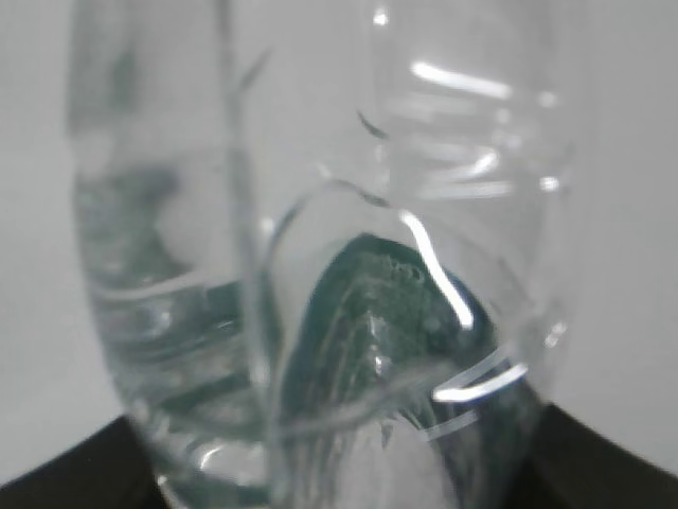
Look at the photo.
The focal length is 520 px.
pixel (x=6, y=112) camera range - 244 millimeters
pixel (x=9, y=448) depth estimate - 258 millimeters
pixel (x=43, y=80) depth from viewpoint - 264 millimeters
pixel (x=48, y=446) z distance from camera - 282 millimeters
